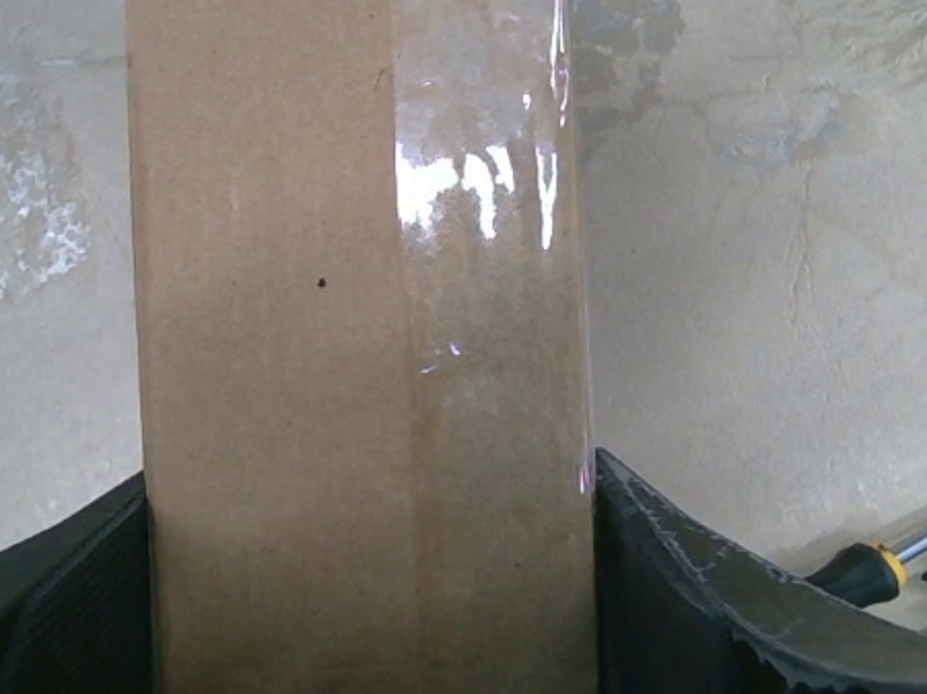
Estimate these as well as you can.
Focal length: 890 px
The gripper needs to line up with the screwdriver; what side-to-side move does that take?
(A) 5.9 inches left
(B) 5.9 inches right
(B)
How far forward until the jaws are level with the screwdriver?
(A) 0.9 inches
(B) 0.6 inches
(C) 1.9 inches
(D) 1.3 inches
(C)
